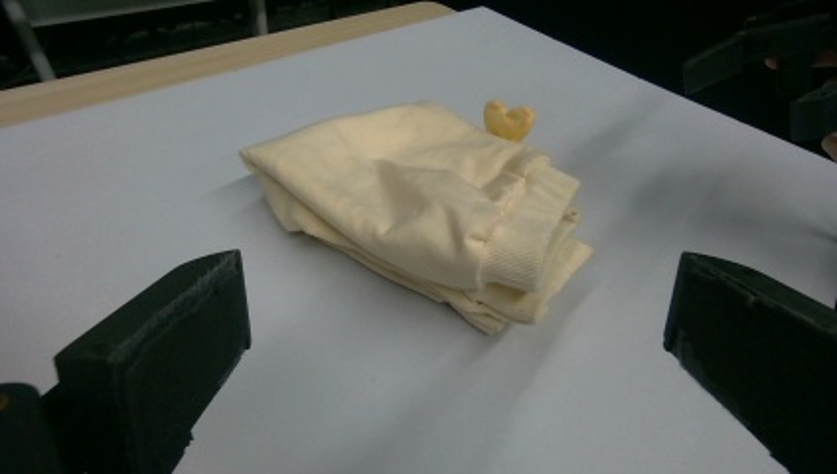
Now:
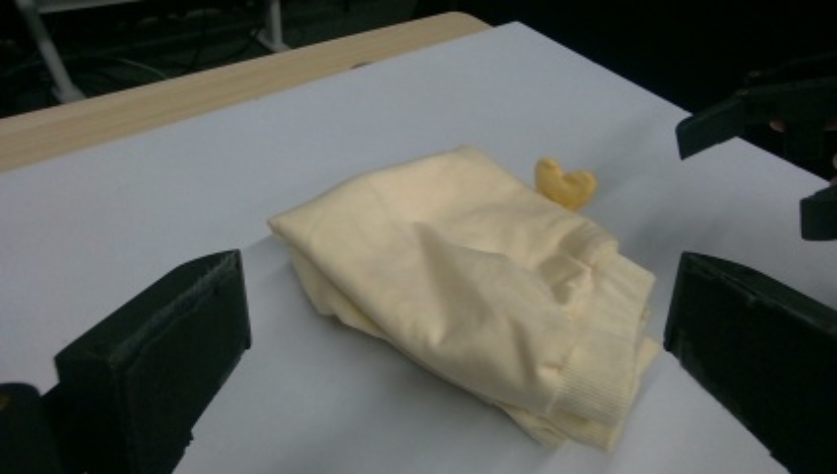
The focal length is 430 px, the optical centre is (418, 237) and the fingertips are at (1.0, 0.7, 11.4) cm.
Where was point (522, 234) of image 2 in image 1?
[470, 162]
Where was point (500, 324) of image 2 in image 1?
[436, 212]
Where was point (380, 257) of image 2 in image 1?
[340, 179]
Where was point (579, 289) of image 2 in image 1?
[511, 192]
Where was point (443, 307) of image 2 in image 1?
[392, 212]
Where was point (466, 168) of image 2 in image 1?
[423, 115]
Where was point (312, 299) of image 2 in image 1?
[281, 219]
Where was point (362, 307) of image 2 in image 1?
[320, 213]
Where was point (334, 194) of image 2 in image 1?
[300, 131]
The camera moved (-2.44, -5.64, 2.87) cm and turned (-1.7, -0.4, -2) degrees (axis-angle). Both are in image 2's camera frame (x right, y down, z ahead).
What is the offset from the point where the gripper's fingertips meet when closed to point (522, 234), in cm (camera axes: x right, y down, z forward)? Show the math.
Same point in image 1: (470, 162)
Lens distortion: small
Corrected for the turn = (470, 162) rotated by (1.7, 0.4, 2) degrees = (476, 151)
Disparity in y = 151 − 234 = -83 px
Pixels from centre = 151 − 237 = -86 px
Depth = (focal length × move down − pixels from centre × move ahead) / disparity = (430 × (-5.64) − (-86) × 2.87) / (-83) = (-2425.2 − (-246.82)) / (-83) = -2178.38 / (-83) = 26.2 cm
Right of the camera = (x − centre x) × depth / focal length = (522 − 418) × 26.2 / 430 = 6.3 cm
Down from the camera = (y − centre y) × depth / focal length = (234 − 237) × 26.2 / 430 = -0.2 cm
From the fingertips = (right, down, depth) − fingertips = (6.3, -0.2, 26.2) − (1.0, 0.7, 11.4) = (5.3, -0.9, 14.8) cm
Between the fingers? no
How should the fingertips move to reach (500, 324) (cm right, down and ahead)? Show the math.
Same point in image 1: (436, 212)
Lens distortion: small
Corrected for the turn = (436, 212) rotated by (1.7, 0.4, 2) degrees = (440, 200)
Disparity in y = 200 − 324 = -124 px
Pixels from centre = 200 − 237 = -37 px
Depth = (focal length × move down − pixels from centre × move ahead) / disparity = (430 × (-5.64) − (-37) × 2.87) / (-124) = (-2425.2 − (-106.19)) / (-124) = -2319.01 / (-124) = 18.7 cm
Right of the camera = (x − centre x) × depth / focal length = (500 − 418) × 18.7 / 430 = 3.6 cm
Down from the camera = (y − centre y) × depth / focal length = (324 − 237) × 18.7 / 430 = 3.8 cm
From the fingertips = (right, down, depth) − fingertips = (3.6, 3.8, 18.7) − (1.0, 0.7, 11.4) = (2.6, 3.1, 7.3) cm
Between the fingers? no
